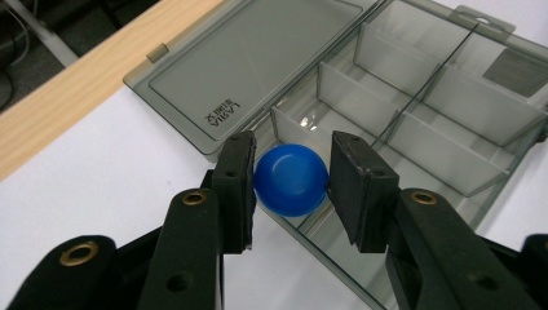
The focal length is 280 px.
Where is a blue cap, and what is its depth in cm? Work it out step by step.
Location: (290, 181)
Edges: (290, 145), (290, 216)
Size in the image = 216 - 145 = 71 px
True size ≈ 2.5 cm
Distance = focal length * true size / size in the image = 280 * 2.5 / 71 = 9.9 cm
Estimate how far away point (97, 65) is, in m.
0.305
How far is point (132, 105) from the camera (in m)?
0.248
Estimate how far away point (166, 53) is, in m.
0.263
